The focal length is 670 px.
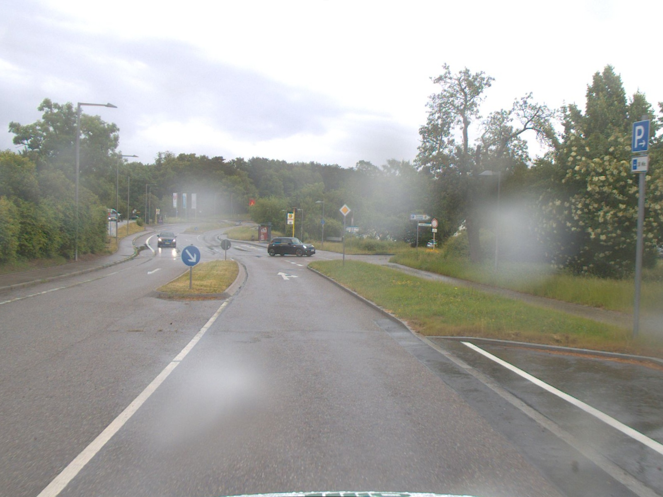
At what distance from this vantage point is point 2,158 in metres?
31.1

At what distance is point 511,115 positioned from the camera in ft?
103

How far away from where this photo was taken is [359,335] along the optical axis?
1184 cm

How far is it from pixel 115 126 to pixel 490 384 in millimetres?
58581

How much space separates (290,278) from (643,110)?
18.4 meters

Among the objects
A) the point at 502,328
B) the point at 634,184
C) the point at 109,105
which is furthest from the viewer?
the point at 109,105

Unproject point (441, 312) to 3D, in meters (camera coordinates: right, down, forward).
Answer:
(2.18, 1.20, 13.35)

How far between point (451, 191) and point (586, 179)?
8.39 meters

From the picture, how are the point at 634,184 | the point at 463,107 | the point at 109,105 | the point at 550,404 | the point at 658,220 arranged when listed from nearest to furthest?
the point at 550,404 < the point at 658,220 < the point at 634,184 < the point at 463,107 < the point at 109,105

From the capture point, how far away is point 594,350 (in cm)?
968

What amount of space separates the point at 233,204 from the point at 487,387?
1328 cm

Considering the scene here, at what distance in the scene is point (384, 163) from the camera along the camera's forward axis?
45.0m

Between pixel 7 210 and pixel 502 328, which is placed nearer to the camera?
pixel 502 328

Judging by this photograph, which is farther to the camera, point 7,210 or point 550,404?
point 7,210

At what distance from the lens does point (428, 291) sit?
18039 mm

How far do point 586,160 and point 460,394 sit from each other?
1610cm

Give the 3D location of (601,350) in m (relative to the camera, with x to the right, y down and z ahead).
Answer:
(3.84, 1.39, 9.60)

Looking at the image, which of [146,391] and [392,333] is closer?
[146,391]

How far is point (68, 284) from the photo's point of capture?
79.1 ft

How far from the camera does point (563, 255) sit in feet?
77.0

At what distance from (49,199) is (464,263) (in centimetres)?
2108

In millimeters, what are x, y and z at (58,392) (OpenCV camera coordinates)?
(-2880, 1452, 7030)

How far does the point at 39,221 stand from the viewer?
29.2m
